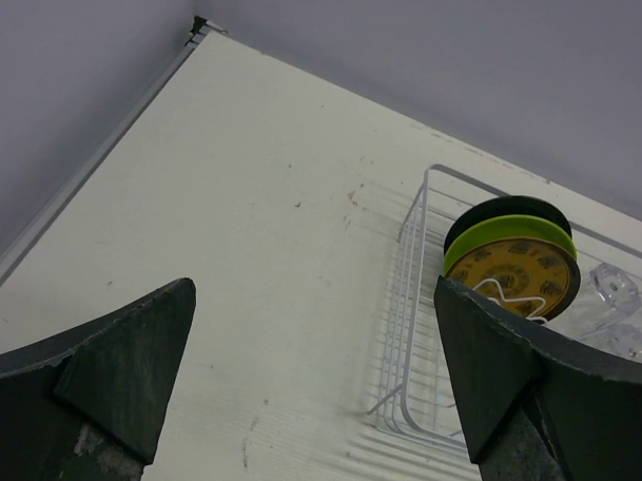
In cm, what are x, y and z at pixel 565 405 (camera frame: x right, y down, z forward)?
(4.2, 2.8, 6.9)

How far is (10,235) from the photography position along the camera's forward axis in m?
0.429

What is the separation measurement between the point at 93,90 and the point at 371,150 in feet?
1.260

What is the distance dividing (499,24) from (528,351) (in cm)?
66.2

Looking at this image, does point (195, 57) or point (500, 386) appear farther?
point (195, 57)

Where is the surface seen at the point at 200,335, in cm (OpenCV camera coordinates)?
(-11.9, 9.5, 41.1)

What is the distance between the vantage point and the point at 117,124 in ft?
1.776

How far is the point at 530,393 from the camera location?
8.1 centimetres

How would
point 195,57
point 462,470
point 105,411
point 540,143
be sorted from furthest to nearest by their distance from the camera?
point 540,143, point 195,57, point 462,470, point 105,411

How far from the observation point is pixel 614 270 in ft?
1.600

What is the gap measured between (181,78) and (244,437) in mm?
494

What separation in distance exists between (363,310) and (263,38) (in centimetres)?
51.1

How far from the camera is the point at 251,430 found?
1.240 feet

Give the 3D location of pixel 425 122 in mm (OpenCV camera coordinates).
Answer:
(195, -219, 760)

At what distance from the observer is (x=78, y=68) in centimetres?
46.0

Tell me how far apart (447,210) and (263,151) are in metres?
0.288

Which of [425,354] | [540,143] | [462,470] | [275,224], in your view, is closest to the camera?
[462,470]

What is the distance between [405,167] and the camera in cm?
64.5

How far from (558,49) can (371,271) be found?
1.483 feet

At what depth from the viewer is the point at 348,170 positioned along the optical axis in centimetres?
60.2

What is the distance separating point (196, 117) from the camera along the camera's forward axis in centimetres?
56.9

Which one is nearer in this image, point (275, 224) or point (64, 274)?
point (64, 274)

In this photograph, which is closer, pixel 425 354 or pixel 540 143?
pixel 425 354
